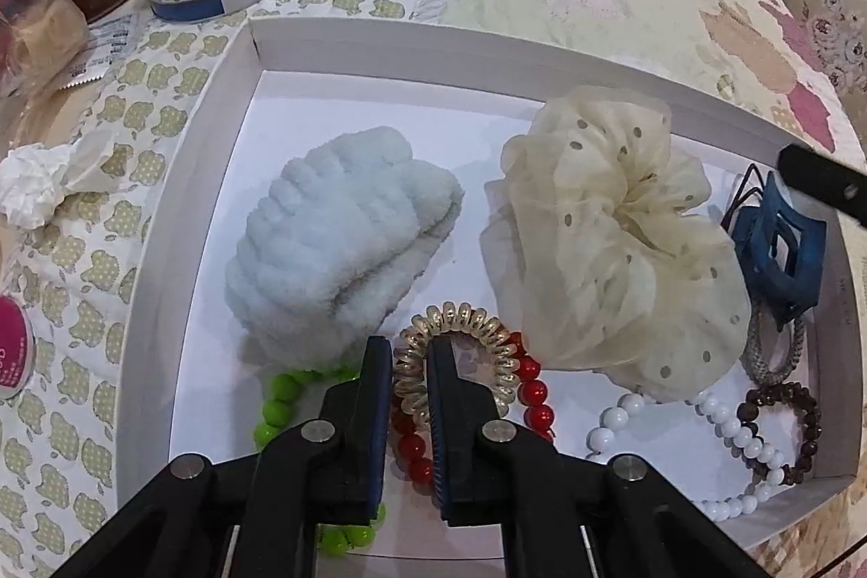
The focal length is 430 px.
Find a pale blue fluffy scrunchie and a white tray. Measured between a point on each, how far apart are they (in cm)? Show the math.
Pale blue fluffy scrunchie: at (350, 223), depth ≈ 12.0 cm
White tray: at (293, 83), depth ≈ 18.7 cm
Difference in the image plane ≈ 8.0 cm
Depth difference = 18.7 − 12.0 = 6.7 cm
Straight-line distance = √(difference in the image plane² + depth difference²) = √(8.0² + 6.7²) = 10.4 cm
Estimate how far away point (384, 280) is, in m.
0.134
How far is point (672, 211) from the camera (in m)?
0.144
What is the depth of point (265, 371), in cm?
14.0
